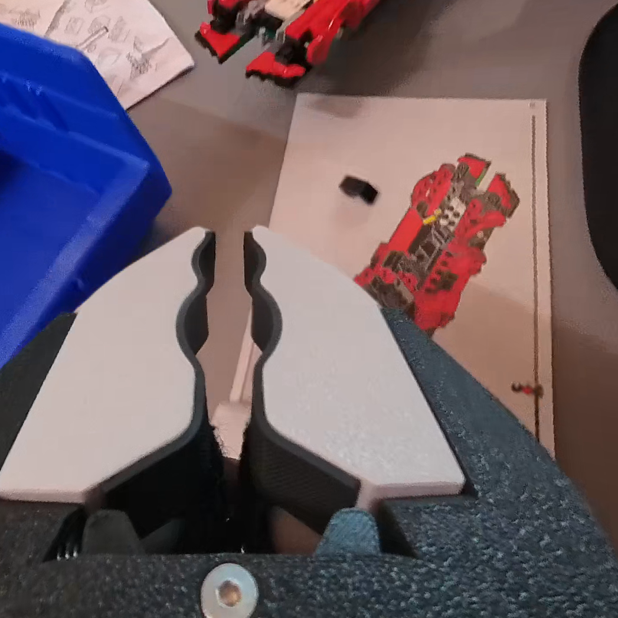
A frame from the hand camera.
> Looking at this photo, what's the depth of point (x=247, y=480)? Report lengths in centimetres.
Estimated at 19.5 cm.
> Looking at this photo, what's the depth of point (x=146, y=526)? Report lengths in centimetres.
Estimated at 7.2 cm.
> Looking at this photo, what's the depth of point (x=458, y=283)? Report lengths in centimetres.
Estimated at 22.6 cm.
> Looking at this photo, what's the depth of point (x=228, y=367)? Report lengths in centimetres.
Estimated at 21.9 cm.
